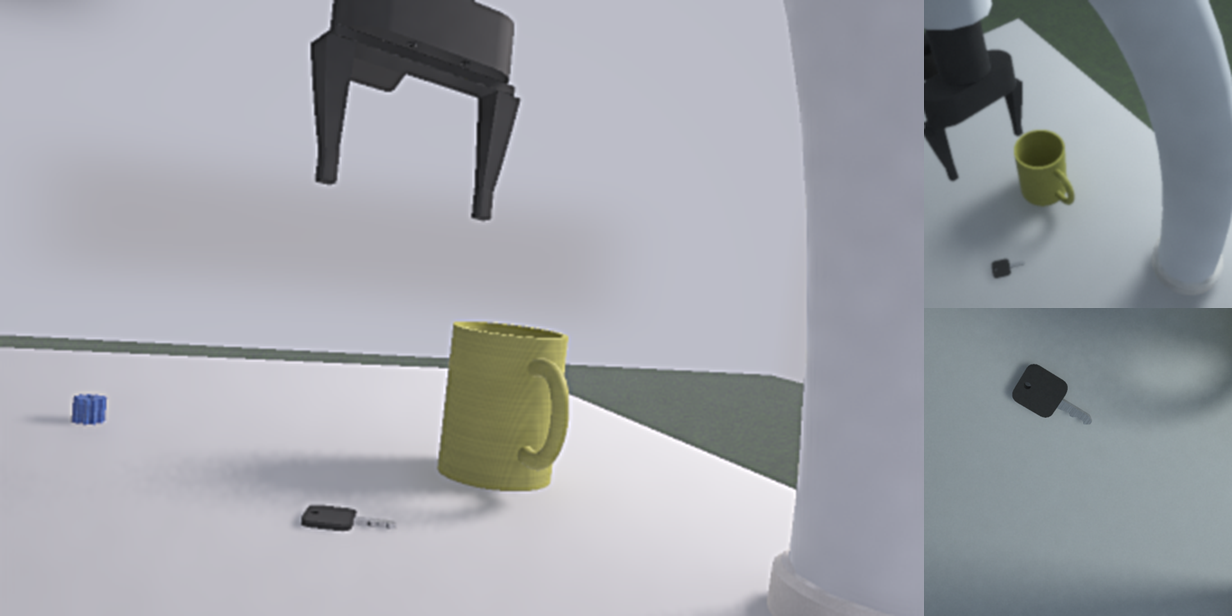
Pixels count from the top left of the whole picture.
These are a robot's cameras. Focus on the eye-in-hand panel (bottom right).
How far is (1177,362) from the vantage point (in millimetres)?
242

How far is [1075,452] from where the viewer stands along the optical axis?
0.281 metres

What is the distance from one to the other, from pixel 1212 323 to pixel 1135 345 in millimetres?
38

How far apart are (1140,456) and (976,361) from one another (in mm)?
102

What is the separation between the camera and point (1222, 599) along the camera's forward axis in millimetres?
335

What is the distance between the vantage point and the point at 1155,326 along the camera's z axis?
23.4cm

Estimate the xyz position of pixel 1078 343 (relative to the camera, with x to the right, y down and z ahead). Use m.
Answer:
(0.000, -0.059, 0.244)

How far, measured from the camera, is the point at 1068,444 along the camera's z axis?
27.8cm

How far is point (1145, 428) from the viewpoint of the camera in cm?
26.6

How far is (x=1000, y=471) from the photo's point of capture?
295 millimetres

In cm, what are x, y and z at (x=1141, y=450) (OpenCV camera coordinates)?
(3.6, -0.7, 27.4)

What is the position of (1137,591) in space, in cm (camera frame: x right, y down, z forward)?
(4.1, 9.1, 34.1)

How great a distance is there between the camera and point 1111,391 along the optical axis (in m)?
0.256

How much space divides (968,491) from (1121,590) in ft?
0.411

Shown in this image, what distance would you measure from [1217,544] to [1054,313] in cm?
17.3

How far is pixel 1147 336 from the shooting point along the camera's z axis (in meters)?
0.237
